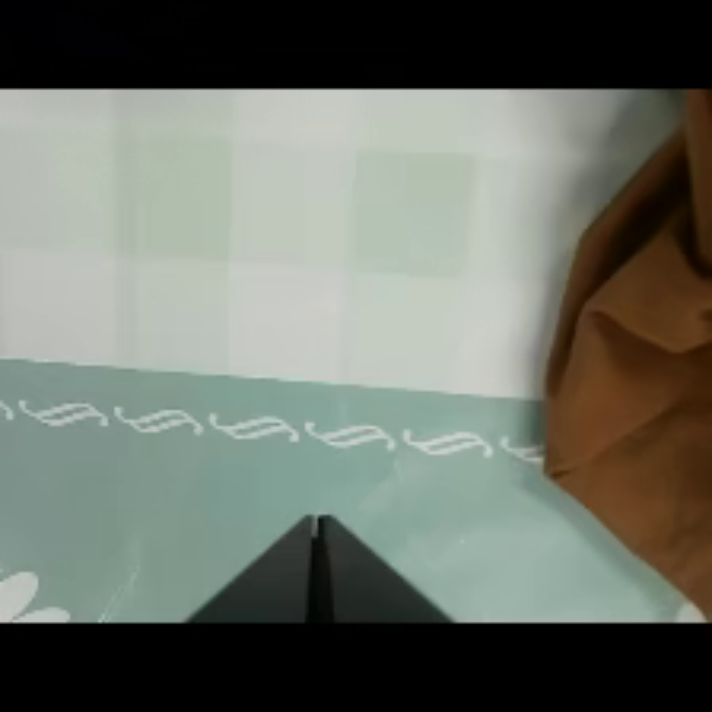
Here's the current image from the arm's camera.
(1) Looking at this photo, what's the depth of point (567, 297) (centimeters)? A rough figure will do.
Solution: 25 cm.
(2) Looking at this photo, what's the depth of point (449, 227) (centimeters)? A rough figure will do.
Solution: 25 cm.
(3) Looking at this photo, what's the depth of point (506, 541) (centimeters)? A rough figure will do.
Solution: 28 cm.
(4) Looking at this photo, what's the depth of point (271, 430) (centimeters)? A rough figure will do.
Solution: 28 cm.
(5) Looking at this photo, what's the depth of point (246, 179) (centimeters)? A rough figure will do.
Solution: 25 cm.
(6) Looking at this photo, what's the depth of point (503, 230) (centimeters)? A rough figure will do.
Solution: 25 cm.
